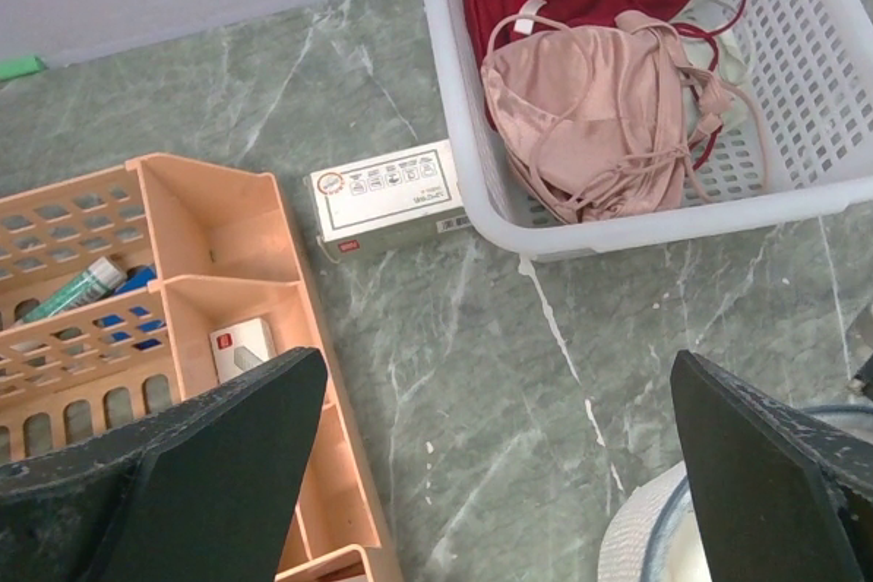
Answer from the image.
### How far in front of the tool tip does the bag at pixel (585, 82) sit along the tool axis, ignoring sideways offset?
29.6 cm.

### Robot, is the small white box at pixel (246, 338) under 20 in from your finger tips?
Yes.

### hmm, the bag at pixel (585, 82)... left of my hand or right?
Right.

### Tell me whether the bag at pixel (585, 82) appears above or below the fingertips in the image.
Above.

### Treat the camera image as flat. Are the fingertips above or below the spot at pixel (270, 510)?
Above.

